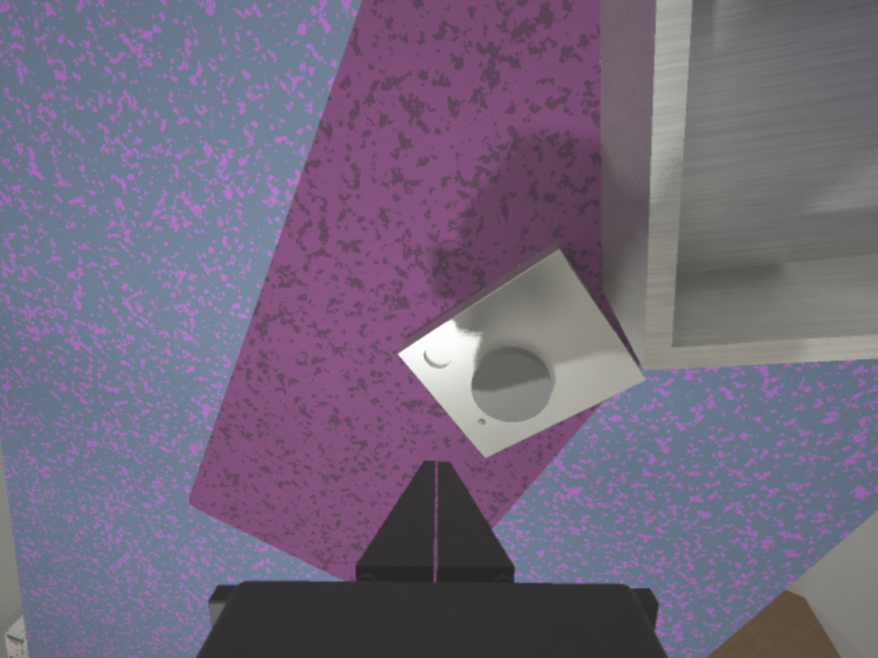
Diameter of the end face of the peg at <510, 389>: 1.6in
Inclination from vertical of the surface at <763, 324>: 0 deg
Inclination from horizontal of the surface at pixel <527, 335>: 0 deg
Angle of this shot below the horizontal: 64 deg
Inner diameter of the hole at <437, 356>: 0.6in
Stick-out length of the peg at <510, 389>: 0.3in
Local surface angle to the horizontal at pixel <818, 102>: 0 deg
